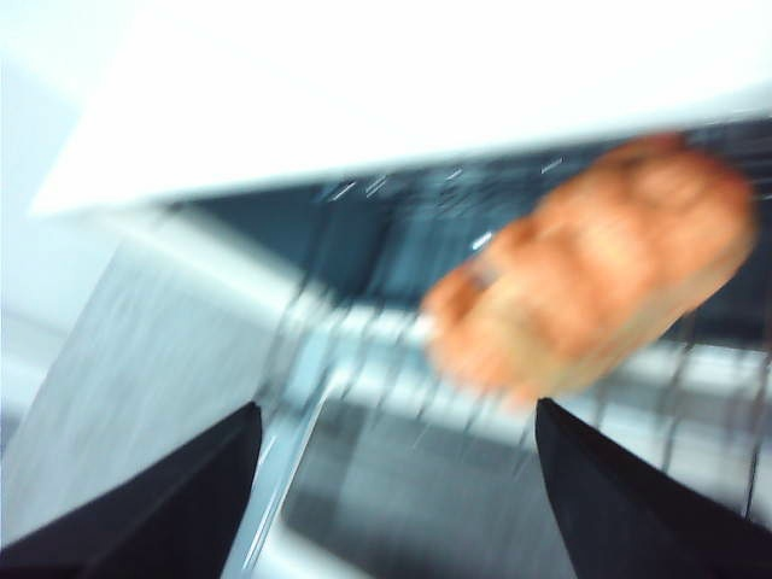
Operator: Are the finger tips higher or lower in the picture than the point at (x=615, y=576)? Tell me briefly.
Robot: The finger tips are higher in the picture.
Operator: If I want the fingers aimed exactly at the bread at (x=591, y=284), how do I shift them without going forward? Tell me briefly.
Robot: 5.5cm to the right and 1.7cm up.
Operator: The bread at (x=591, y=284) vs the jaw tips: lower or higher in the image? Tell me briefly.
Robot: The bread at (x=591, y=284) is higher in the image.
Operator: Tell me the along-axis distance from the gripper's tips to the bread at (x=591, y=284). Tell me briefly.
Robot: Roughly 4.0cm.
